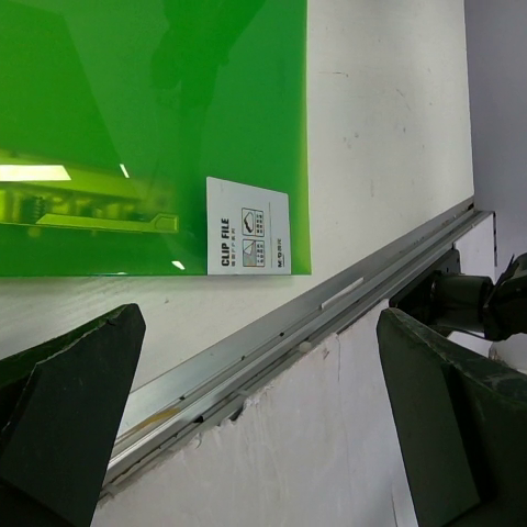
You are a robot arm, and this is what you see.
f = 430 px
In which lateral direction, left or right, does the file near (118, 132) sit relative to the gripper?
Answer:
left
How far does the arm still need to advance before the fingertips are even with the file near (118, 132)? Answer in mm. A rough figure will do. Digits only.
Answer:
90
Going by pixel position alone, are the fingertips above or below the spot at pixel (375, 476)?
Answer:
above
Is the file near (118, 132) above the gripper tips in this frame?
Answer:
yes
